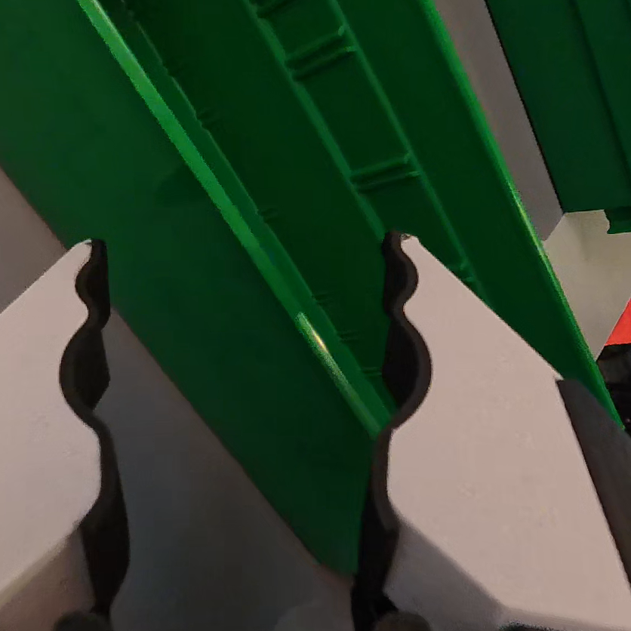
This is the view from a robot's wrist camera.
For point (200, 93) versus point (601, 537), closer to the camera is point (601, 537).
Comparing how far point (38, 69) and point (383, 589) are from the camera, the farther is point (38, 69).
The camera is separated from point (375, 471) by seventy-seven millimetres.
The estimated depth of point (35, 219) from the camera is one hundred ninety-one millimetres.
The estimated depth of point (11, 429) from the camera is seventy-eight millimetres.
